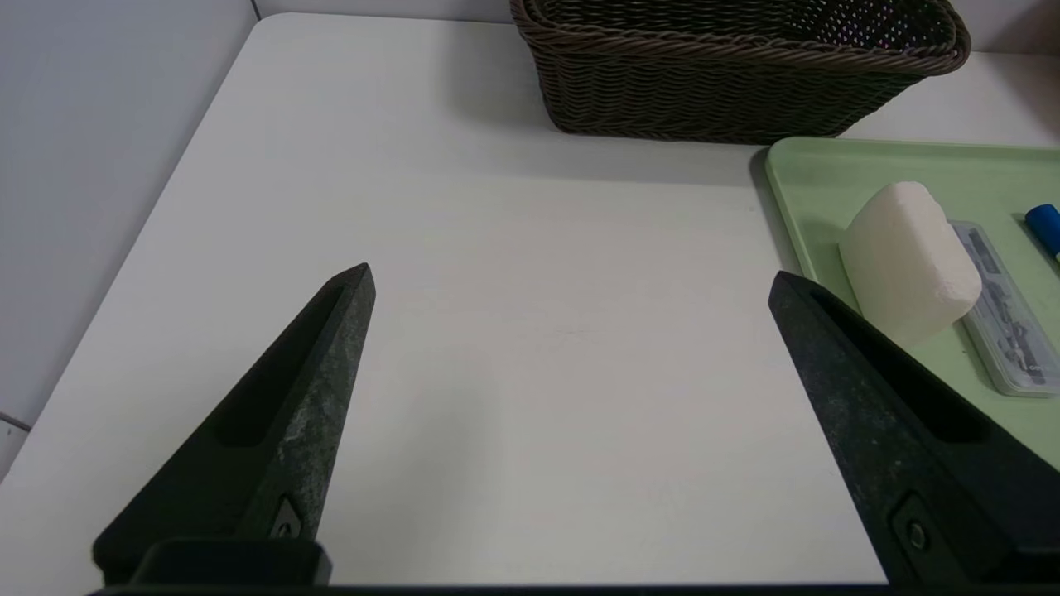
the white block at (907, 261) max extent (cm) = 8.6
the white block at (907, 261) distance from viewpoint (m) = 0.292
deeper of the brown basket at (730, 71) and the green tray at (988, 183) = green tray
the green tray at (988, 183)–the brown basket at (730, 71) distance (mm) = 241
